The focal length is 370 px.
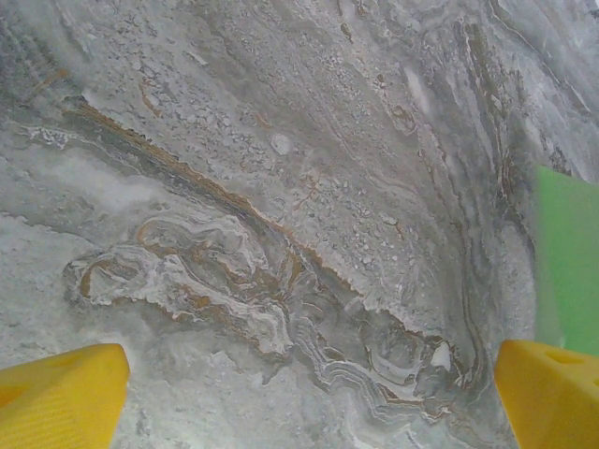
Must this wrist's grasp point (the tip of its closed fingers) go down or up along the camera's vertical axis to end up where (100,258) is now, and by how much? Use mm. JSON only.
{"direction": "up", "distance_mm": 22}

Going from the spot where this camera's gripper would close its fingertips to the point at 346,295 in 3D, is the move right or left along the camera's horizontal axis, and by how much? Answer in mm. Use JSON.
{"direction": "right", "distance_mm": 22}

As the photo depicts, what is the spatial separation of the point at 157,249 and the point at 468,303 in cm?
21.9

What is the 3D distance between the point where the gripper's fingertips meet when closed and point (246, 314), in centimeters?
8.4

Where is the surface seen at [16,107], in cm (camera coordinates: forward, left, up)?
(12.6, 10.0, 4.1)

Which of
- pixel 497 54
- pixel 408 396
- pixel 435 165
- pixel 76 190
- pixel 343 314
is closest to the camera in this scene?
pixel 76 190

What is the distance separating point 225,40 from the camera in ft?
0.56

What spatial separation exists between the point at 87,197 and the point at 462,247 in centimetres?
23.6

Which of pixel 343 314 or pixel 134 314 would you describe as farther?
pixel 343 314

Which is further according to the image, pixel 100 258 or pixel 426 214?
pixel 426 214

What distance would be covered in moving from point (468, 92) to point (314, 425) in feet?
0.82

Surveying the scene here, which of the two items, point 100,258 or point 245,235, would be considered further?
point 245,235

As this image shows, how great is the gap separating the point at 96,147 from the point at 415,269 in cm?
18.8

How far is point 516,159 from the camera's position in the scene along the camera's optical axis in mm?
309

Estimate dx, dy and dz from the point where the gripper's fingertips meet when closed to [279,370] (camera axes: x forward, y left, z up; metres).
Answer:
(0.087, 0.013, -0.037)

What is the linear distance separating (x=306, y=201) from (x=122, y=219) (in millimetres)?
88

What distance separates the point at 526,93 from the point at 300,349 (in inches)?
11.81

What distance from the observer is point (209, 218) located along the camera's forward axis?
0.16 metres

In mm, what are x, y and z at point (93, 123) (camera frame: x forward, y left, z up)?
(139, 81, 39)

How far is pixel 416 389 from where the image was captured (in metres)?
0.23

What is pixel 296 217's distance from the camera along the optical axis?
188mm

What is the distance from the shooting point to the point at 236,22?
173 millimetres

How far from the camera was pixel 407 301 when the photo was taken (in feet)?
0.76

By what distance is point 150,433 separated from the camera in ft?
0.48

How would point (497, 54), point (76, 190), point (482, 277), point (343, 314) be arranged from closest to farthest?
point (76, 190) → point (343, 314) → point (482, 277) → point (497, 54)

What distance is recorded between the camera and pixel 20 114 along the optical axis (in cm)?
12.7

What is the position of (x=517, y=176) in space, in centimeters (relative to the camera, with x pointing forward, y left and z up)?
(30.9, -18.1, 4.1)
